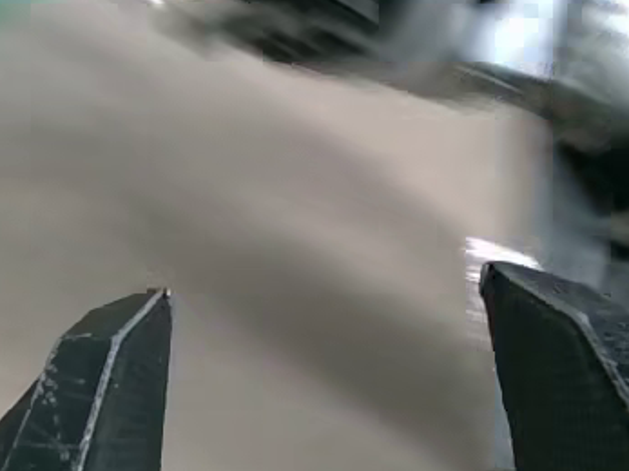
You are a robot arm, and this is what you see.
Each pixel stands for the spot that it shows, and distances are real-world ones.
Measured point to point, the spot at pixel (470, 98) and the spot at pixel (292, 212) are 10.6 centimeters apart.
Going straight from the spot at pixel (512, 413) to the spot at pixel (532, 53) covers 19.0 centimeters.
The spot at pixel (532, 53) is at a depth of 25.5 centimeters.
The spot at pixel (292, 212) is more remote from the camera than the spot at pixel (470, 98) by 7.3 centimeters.
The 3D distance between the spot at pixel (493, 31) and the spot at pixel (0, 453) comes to 22.6 centimeters.
